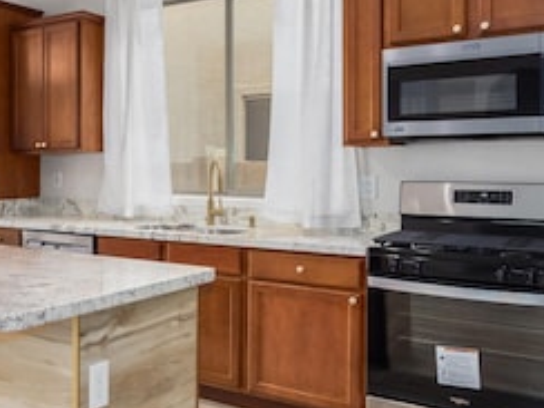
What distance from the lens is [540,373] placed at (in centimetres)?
307

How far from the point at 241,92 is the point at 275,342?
5.27 feet

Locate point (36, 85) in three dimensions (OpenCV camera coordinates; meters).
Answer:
(-1.65, -0.83, 4.63)

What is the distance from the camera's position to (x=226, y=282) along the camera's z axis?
3.67m

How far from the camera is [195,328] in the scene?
7.94 feet

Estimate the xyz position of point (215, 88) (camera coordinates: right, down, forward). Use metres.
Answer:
(-0.38, -0.75, 4.47)

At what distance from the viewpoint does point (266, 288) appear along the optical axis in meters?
3.57

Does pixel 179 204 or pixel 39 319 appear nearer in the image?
pixel 39 319

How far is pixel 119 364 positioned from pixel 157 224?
2.33 meters

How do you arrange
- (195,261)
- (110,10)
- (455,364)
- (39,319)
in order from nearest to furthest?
(39,319) → (455,364) → (195,261) → (110,10)

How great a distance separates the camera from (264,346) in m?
3.60

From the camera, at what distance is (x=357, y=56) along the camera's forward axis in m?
3.57

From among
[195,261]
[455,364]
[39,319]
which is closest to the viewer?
[39,319]

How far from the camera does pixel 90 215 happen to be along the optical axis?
4.79m

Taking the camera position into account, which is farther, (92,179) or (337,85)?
(92,179)

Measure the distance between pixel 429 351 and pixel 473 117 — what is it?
1.04 metres

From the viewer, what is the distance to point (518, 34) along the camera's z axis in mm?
3189

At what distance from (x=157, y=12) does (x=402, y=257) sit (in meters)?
2.22

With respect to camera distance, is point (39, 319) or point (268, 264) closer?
point (39, 319)

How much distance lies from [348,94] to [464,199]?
2.38 feet

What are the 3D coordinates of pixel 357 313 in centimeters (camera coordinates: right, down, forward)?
(36, 49, 339)

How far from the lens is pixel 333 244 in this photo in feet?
11.1

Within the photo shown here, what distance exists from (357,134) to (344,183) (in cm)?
31
